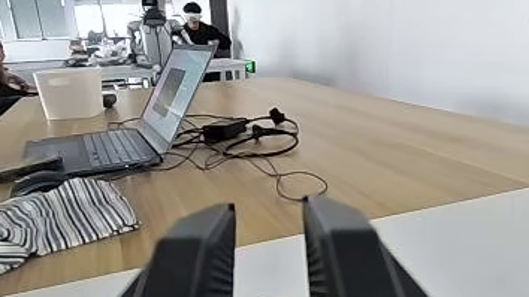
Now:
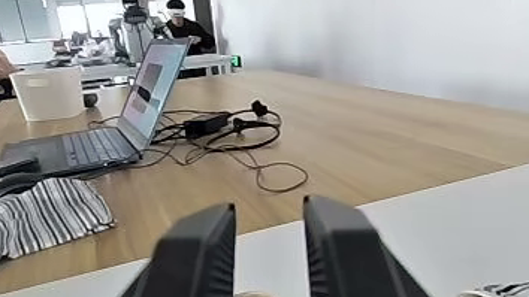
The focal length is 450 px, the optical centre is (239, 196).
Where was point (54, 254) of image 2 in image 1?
[81, 253]
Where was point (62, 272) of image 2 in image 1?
[89, 271]
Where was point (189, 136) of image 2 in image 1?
[207, 141]
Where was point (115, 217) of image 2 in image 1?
[139, 219]
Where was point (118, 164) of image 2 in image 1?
[140, 167]
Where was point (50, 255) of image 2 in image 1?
[76, 254]
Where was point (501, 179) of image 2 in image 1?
[521, 198]
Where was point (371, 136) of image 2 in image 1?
[389, 148]
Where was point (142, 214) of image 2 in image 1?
[165, 217]
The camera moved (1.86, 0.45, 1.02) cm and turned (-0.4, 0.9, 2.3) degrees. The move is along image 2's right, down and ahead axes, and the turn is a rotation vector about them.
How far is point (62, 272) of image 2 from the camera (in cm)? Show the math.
Match in image 1: (89, 271)
Lens distortion: small
Corrected for the turn = (89, 271) rotated by (0.4, -0.9, -2.3) degrees = (84, 274)
Disparity in x = 84 − 62 = 22 px
Pixels from centre = 84 − 239 = -155 px
Depth = (focal length × move right − pixels from centre × move ahead) ÷ disparity = (450 × 1.86 − (-155) × 1.02) ÷ 22 = (837 − (-158.1)) ÷ 22 = 995.1 ÷ 22 = 45.2 cm
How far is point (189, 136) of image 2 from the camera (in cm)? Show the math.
Match in image 1: (207, 141)
Lens distortion: small
Corrected for the turn = (207, 141) rotated by (0.4, -0.9, -2.3) degrees = (198, 139)
Disparity in x = 198 − 189 = 9 px, too small to triangulate
Depth by eye ≈ 95.0 cm
